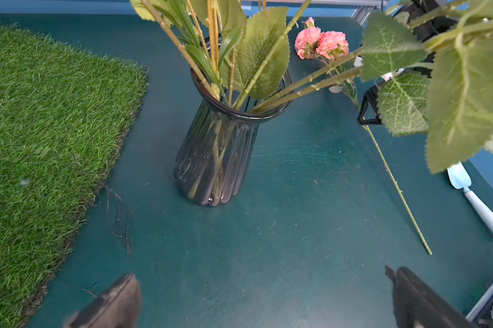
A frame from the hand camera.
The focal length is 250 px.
Is the vase to the gripper's left or to its right?
Left

How far must the end effector move forward until its tips are level with the vase? A rough figure will do.
17 cm

